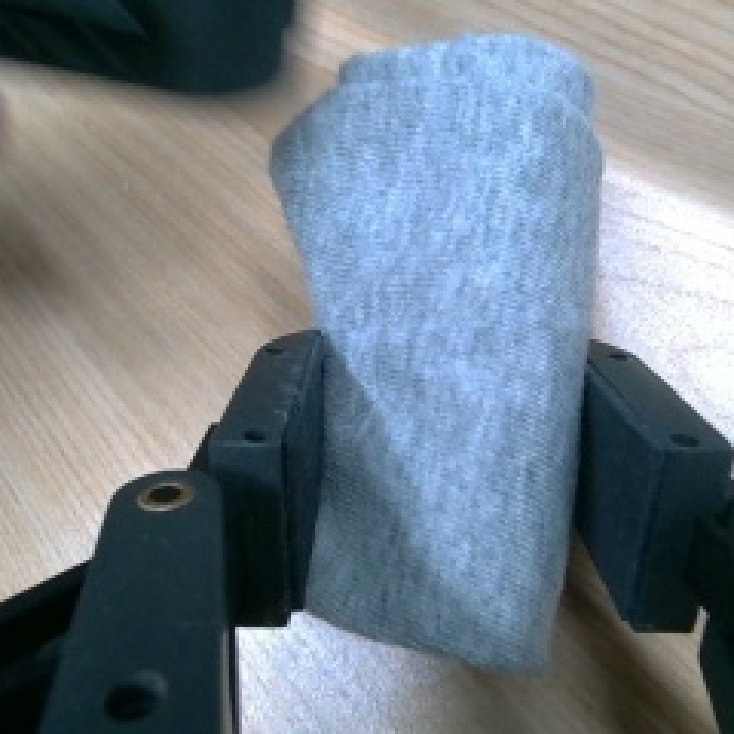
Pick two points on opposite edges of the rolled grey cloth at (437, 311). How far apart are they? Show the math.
Actual size: about 7.7 cm
Edge pixels: (437, 44), (437, 652)
Size in pixels = 652 - 44 = 608 px
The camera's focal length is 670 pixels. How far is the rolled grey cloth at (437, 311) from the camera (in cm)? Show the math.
Distance from the camera = focal length * actual size / size in pixels = 670 * 7.7 / 608 = 8.5 cm
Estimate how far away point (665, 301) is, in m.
0.114
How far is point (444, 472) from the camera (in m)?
0.077
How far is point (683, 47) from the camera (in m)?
0.134
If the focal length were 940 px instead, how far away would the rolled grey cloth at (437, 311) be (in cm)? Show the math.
Distance from the camera = focal length * actual size / size in pixels = 940 * 7.7 / 608 = 11.9 cm
